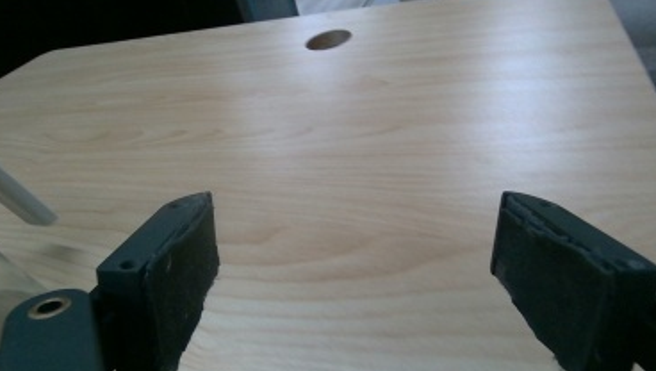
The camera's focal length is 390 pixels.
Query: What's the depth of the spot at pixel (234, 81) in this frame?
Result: 0.387 metres
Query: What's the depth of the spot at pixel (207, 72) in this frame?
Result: 0.419 metres
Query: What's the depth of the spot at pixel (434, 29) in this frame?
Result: 0.371 metres
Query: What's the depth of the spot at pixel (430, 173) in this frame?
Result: 0.225 metres
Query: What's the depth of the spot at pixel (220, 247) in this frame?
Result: 0.219 metres
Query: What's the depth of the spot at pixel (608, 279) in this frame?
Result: 0.063 metres
